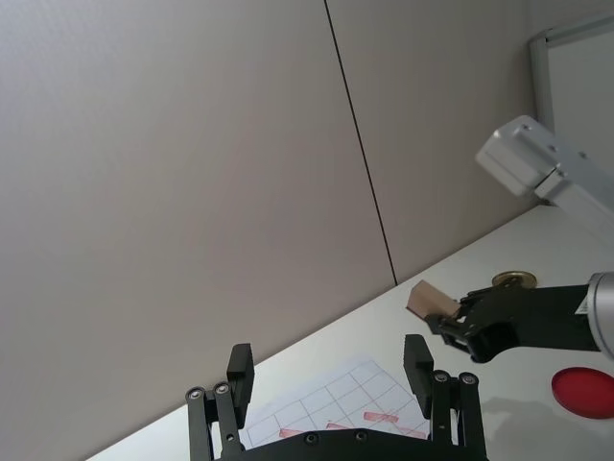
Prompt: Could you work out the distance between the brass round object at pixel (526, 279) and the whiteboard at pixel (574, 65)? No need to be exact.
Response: approx 413 mm

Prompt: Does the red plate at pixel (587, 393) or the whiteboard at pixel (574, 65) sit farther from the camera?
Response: The whiteboard, I'd say.

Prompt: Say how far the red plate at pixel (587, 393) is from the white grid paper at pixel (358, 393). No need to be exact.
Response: It comes to 234 mm.

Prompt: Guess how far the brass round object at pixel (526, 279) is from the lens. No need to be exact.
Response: Maybe 575 mm.

